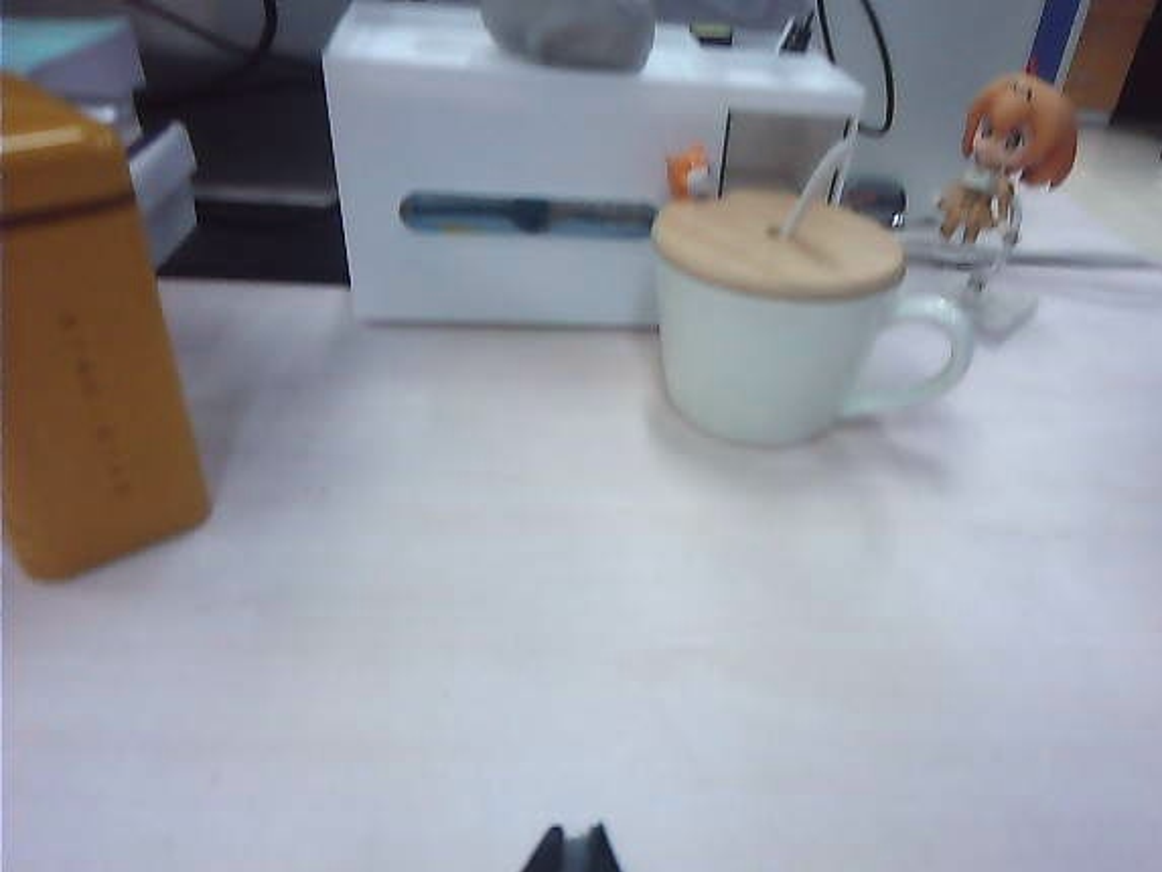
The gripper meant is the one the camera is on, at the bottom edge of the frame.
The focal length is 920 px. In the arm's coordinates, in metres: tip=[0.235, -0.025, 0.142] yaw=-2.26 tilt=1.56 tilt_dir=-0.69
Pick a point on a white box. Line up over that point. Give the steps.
White box: at (548, 173)
Where the gripper would land: below the picture
Error right in the picture ≈ -0.048 m
Error up in the picture ≈ 0.360 m
Picture right, in the arm's axes = (cos(yaw), sin(yaw)) = (cos(-2.26), sin(-2.26)) = (-0.636, -0.772)
Picture up, in the arm's axes = (-sin(yaw), cos(yaw)) = (0.772, -0.636)
Move = error right × picture right + error up × picture up = -0.048 × (-0.636, -0.772) + 0.360 × (0.772, -0.636) = (0.308, -0.192) m
New position = tip + move = (0.235, -0.025) + (0.308, -0.192) = (0.543, -0.217) m
Distance to move = √(0.308² + (-0.192)²) = 0.363 m
Lined up to begin with (within 0.02 m)? 0.363 ≥ 0.02, so no
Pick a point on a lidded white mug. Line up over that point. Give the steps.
Lidded white mug: at (781, 325)
Where the gripper would land: below the picture
Error right in the picture ≈ 0.052 m
Error up in the picture ≈ 0.261 m
Picture right, in the arm's axes = (cos(yaw), sin(yaw)) = (cos(-2.26), sin(-2.26)) = (-0.636, -0.772)
Picture up, in the arm's axes = (-sin(yaw), cos(yaw)) = (0.772, -0.636)
Move = error right × picture right + error up × picture up = 0.052 × (-0.636, -0.772) + 0.261 × (0.772, -0.636) = (0.168, -0.206) m
New position = tip + move = (0.235, -0.025) + (0.168, -0.206) = (0.403, -0.231) m
Distance to move = √(0.168² + (-0.206)²) = 0.266 m
Lined up to begin with (within 0.02 m)? 0.266 ≥ 0.02, so no
